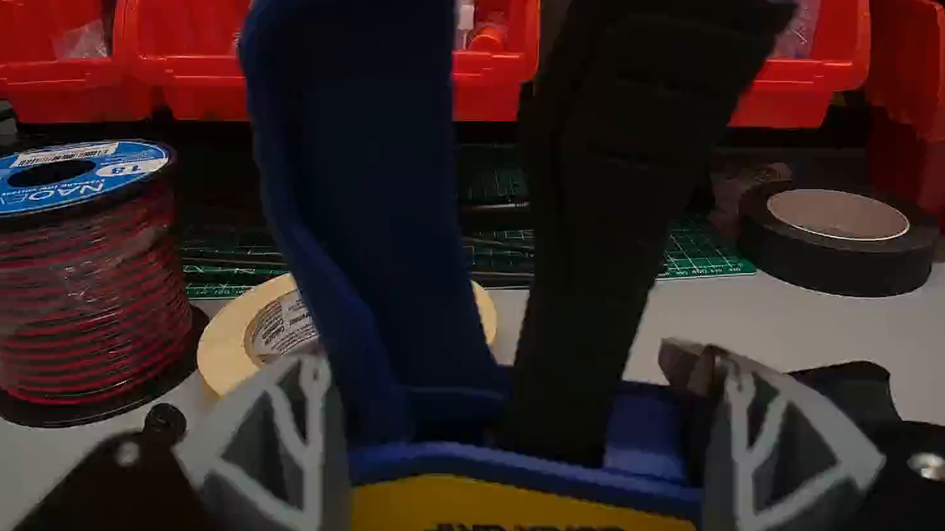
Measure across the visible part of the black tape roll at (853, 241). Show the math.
True span ≈ 10.1 cm
Opposite edges: (739, 232), (935, 247)
Span in the image = sqrt((935 - 739)^2 + (247 - 232)^2) = 197 px
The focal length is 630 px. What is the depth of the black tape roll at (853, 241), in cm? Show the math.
Distance from the camera = focal length * true span / span in the image = 630 * 10.1 / 197 = 32.3 cm
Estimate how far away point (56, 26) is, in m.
0.336
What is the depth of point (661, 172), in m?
0.090
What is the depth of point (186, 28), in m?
0.319
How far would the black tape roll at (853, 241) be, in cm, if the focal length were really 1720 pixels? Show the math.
Distance from the camera = focal length * true span / span in the image = 1720 * 10.1 / 197 = 88.2 cm
